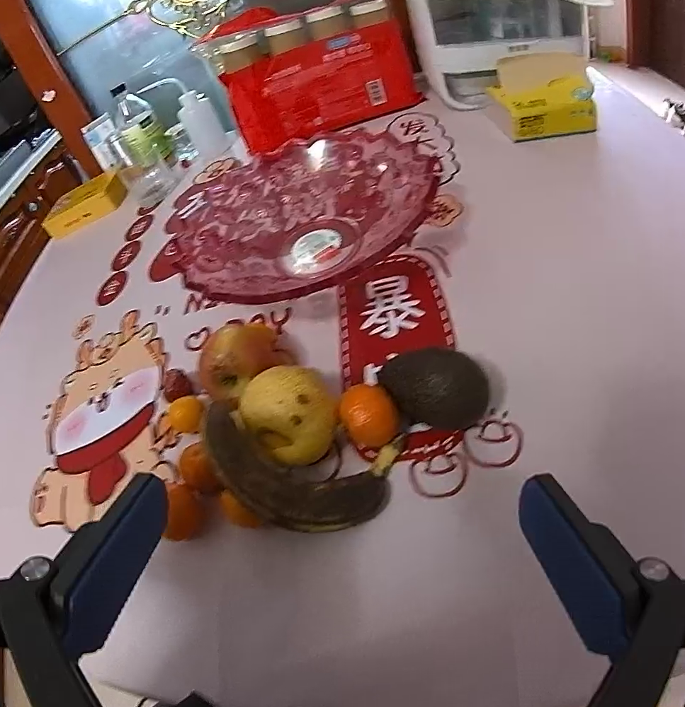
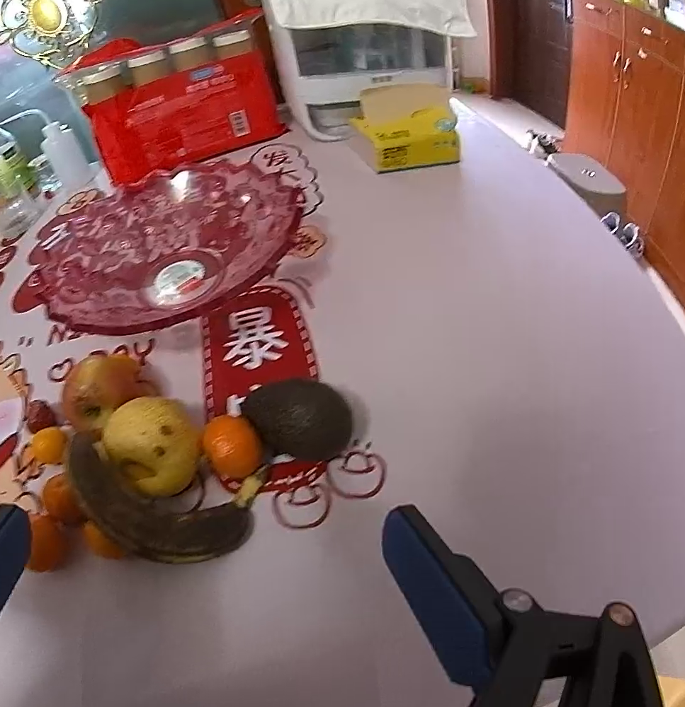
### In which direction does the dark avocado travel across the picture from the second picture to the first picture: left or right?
Right.

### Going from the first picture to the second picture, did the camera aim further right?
Yes.

